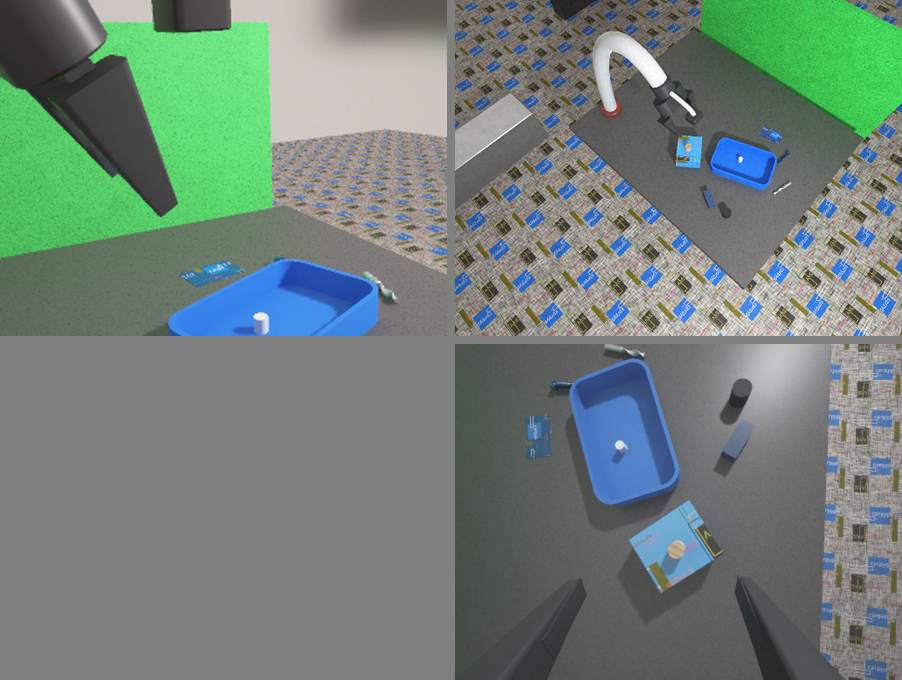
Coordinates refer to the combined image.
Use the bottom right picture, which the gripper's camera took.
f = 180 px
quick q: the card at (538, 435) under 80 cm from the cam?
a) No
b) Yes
b
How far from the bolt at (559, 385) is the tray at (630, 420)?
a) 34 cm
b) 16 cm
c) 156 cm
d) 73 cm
b
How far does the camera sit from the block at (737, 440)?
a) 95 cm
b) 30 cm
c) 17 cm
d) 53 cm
b
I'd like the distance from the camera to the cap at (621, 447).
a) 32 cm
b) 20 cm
a
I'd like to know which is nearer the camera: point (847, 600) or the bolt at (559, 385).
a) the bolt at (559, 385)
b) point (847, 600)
a
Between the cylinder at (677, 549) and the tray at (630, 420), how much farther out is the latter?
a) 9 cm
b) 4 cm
a
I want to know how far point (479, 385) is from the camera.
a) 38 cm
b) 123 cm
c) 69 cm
a
